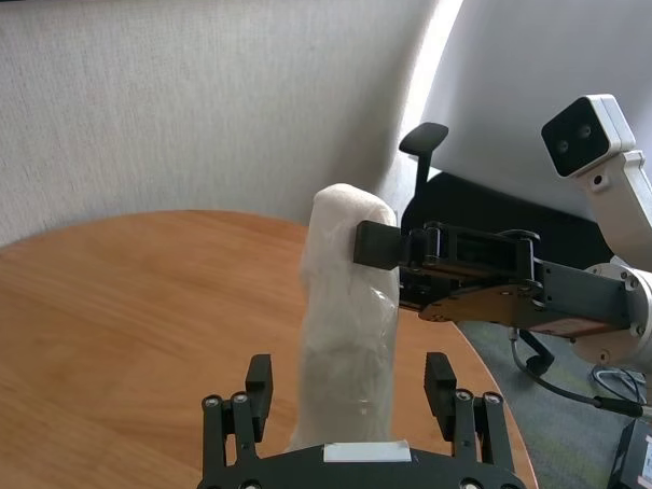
* **the black office chair at (425,147)/the sandbag at (344,308) farther from lens:** the black office chair
* **the small black box at (640,459) z distance from camera:** 111.0 cm
* **the spot at pixel (402,109) camera depth:** 125.6 cm
* **the spot at pixel (397,195) depth from viewpoint:** 157.1 cm
* **range to the spot at pixel (421,49):** 119.1 cm
* **farther target (the spot at pixel (391,115), the spot at pixel (56,327)):** the spot at pixel (391,115)
* **measured depth of the spot at pixel (597,388):** 133.6 cm
* **direct distance the black office chair at (425,147)–the sandbag at (344,308):** 103.8 cm
